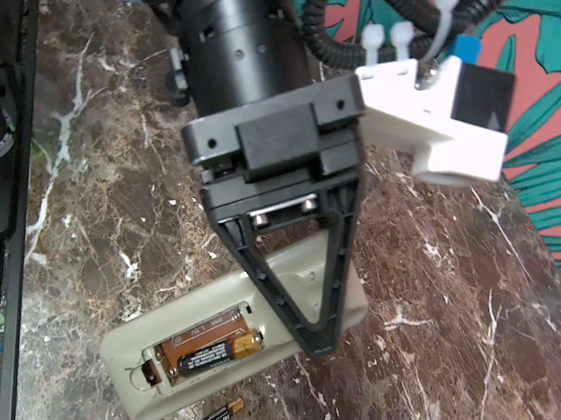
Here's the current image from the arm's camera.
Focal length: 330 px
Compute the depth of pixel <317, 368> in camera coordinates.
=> 12.3 inches.
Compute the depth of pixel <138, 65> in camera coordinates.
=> 17.4 inches.
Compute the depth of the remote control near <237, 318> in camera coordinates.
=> 6.2 inches.
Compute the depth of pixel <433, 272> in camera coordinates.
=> 17.2 inches.
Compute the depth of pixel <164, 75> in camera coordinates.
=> 17.7 inches.
